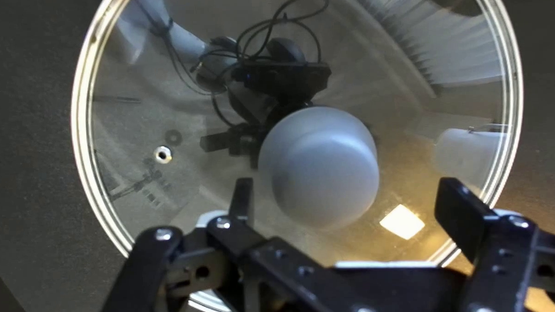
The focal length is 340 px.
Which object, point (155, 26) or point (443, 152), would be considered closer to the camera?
point (155, 26)

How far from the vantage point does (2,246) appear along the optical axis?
221mm

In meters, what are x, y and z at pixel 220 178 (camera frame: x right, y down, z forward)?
(-0.036, 0.014, 0.218)

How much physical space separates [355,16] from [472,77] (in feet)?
0.277

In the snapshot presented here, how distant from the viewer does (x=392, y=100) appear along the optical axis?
210 mm

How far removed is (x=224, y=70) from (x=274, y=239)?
0.126m

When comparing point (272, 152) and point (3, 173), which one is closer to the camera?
point (272, 152)

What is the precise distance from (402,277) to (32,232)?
232mm

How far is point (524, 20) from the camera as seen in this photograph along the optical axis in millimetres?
197

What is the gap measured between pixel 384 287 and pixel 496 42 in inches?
7.20

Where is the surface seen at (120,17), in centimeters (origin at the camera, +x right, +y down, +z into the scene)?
(-8.2, -7.3, 18.0)

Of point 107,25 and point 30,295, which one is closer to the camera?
point 107,25

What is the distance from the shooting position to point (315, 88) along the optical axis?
20.4 cm

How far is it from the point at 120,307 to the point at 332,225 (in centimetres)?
10.7

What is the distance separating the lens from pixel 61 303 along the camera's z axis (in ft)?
0.785

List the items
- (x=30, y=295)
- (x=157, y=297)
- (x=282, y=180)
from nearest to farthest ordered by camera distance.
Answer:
1. (x=157, y=297)
2. (x=282, y=180)
3. (x=30, y=295)

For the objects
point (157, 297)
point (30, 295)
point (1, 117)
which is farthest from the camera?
point (30, 295)

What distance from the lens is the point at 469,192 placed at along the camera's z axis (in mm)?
139

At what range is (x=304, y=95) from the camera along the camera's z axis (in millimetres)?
204

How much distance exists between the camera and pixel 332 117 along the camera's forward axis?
0.164 metres

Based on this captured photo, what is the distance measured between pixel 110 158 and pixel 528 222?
209mm

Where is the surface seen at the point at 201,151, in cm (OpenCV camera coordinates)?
(-4.7, -0.3, 21.1)

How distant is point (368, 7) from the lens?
191 millimetres
